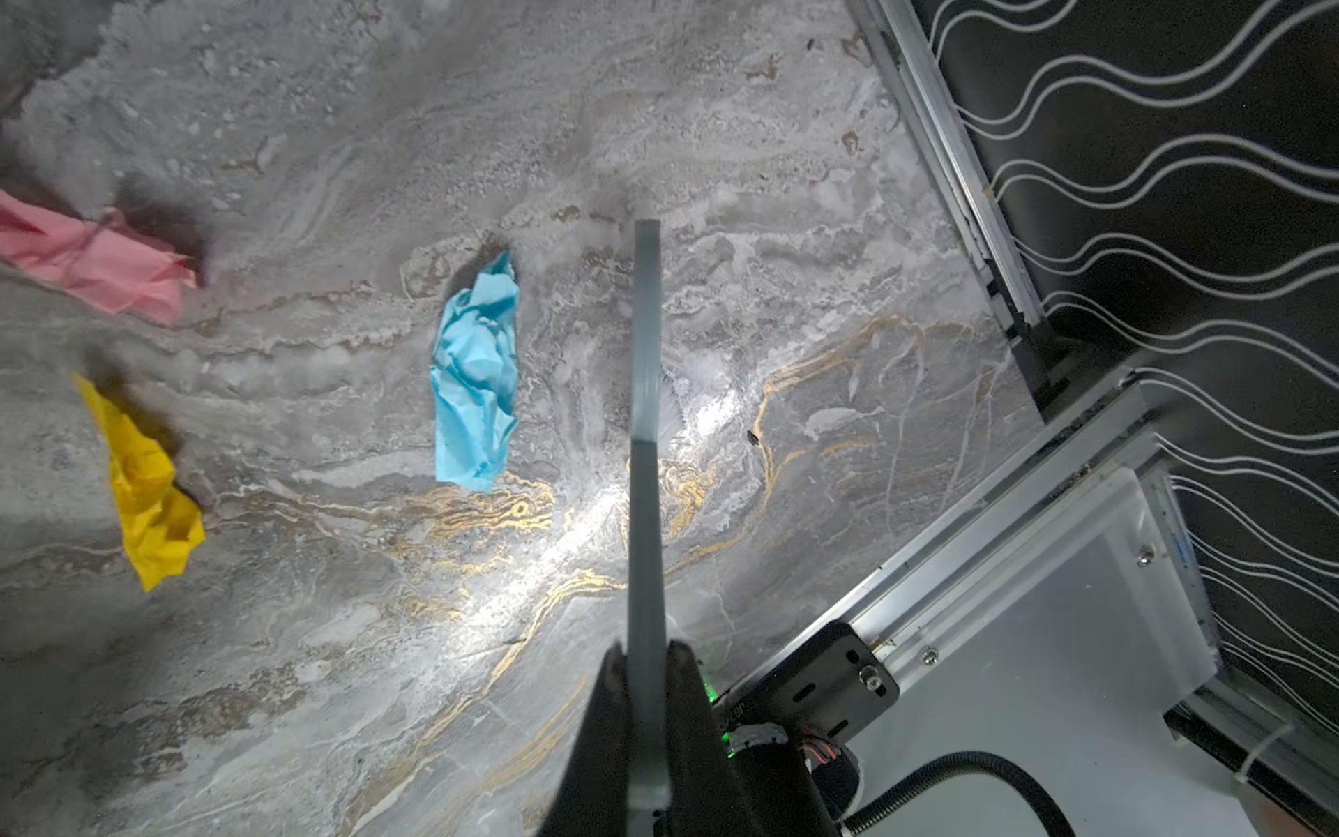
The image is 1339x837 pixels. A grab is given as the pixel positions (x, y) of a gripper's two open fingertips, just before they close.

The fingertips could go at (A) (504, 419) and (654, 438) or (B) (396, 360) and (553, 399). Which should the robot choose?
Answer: B

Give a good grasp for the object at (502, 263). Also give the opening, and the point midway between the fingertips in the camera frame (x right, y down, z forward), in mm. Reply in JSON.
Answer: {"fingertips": [[407, 377], [543, 384]], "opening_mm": 56, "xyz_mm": [-73, -11, 204]}

